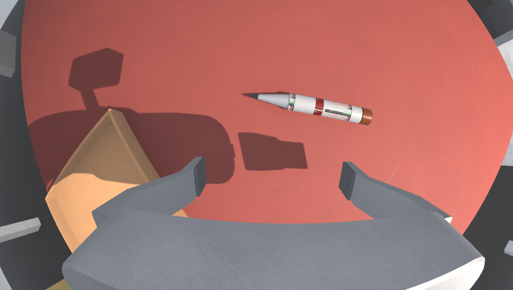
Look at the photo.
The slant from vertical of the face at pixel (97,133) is 0°.
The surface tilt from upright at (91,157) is 90°.
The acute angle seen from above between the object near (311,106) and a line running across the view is 9°.
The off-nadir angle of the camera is 3°.
